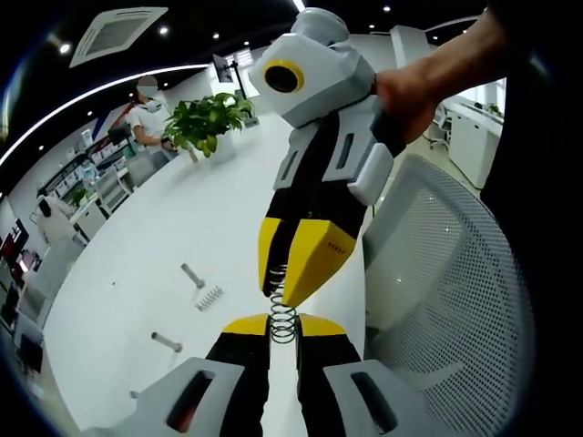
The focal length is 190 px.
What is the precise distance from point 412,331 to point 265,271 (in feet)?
0.790

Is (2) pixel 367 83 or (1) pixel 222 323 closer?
(2) pixel 367 83

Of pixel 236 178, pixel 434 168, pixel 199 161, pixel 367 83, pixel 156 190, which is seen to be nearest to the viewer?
pixel 367 83

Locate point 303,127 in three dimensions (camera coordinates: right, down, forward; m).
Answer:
(0.014, -0.081, 0.141)

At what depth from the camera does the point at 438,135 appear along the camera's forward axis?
2161mm

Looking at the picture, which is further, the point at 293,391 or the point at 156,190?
the point at 156,190

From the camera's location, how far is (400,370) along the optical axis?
17.0cm

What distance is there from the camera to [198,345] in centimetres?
22.4

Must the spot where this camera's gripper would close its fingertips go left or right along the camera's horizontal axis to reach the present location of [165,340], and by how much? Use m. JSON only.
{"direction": "left", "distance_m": 0.174}

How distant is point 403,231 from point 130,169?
9.140 ft

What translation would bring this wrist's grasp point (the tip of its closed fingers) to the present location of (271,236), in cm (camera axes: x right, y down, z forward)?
(-1.3, -5.3, 0.0)

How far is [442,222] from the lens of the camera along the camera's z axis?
0.176 meters

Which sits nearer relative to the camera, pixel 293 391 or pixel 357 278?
pixel 293 391

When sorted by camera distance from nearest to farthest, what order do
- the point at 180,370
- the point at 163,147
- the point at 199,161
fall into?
the point at 180,370 < the point at 199,161 < the point at 163,147

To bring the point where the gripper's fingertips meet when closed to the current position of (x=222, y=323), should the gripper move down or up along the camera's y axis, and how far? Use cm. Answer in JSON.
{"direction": "down", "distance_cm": 8.5}

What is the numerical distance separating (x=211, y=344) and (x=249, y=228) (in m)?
0.241

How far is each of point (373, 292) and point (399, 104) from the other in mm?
279

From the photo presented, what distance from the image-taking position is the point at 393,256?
0.883 feet

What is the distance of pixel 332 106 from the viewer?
0.109 metres

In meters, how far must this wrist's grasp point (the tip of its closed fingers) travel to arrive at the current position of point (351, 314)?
0.149

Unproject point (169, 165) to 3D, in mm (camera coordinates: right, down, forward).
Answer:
(-798, -423, 1093)

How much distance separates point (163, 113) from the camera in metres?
1.104

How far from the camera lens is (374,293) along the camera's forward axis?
0.284 metres

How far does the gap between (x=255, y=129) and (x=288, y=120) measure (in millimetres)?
1207

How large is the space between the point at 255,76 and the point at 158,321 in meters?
0.378

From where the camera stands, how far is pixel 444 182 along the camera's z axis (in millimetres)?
163

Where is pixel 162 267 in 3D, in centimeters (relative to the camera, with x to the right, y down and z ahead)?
(-28.0, 9.0, 36.3)
